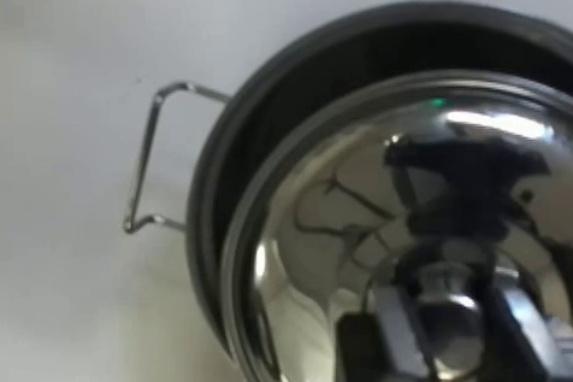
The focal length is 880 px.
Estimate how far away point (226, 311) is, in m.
0.19
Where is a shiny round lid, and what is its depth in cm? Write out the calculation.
Location: (456, 178)
Edges: (441, 73), (461, 377)
Apparent size = sqrt((461 - 441)^2 + (377 - 73)^2) = 305 px
Real size: about 5.9 cm
Depth = focal length * real size / apparent size = 880 * 5.9 / 305 = 17.0 cm
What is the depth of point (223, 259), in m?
0.19
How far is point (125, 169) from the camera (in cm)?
22.2
